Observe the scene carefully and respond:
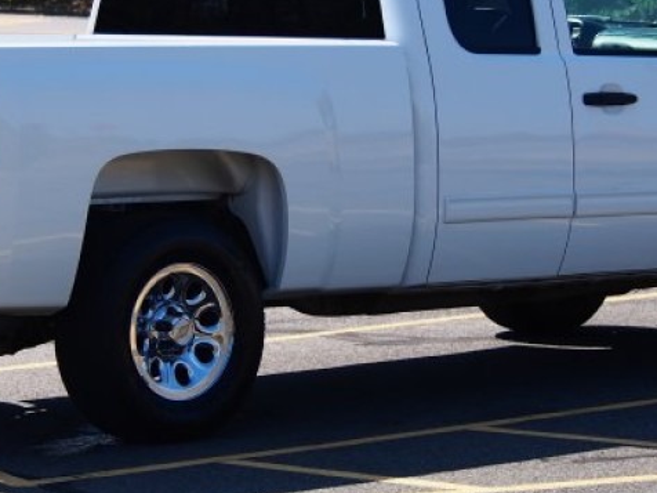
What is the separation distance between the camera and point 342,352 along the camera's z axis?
10.2 metres

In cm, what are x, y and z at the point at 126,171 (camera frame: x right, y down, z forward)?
(-73, -27, 774)

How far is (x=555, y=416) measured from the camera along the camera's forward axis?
8.50 metres

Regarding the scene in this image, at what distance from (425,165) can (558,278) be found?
3.09 ft

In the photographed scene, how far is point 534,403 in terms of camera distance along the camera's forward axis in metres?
8.78

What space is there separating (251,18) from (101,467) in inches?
85.1

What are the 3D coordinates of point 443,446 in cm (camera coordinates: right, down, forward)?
(42, 73, 790)

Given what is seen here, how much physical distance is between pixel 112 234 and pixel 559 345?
10.8ft

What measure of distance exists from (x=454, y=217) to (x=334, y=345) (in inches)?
85.1

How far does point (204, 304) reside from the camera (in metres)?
7.84

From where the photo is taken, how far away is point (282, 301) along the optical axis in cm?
816

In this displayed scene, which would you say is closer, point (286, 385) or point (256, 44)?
point (256, 44)

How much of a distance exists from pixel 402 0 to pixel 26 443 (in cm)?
220

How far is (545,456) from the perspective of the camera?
7.72m

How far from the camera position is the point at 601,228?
8.75 m

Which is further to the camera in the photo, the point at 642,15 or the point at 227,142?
the point at 642,15

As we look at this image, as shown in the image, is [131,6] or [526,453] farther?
[131,6]

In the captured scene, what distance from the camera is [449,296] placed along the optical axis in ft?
28.1

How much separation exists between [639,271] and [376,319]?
2.33 meters

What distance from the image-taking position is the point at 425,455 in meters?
7.76

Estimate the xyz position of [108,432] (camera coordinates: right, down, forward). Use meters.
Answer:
(-0.79, 0.67, 7.78)
